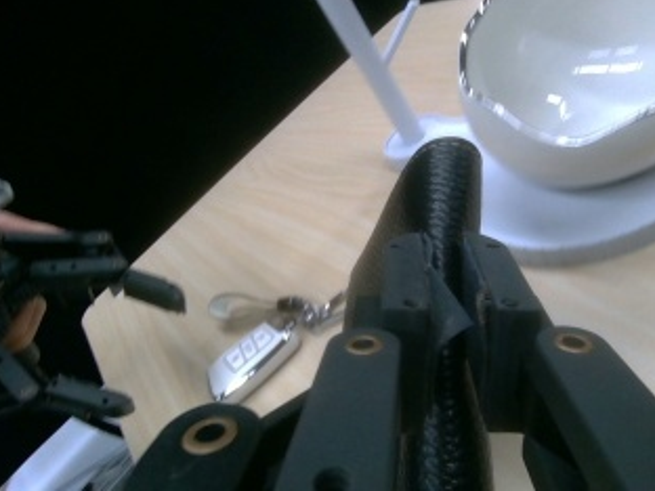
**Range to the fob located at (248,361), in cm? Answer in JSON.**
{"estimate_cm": 29.6}

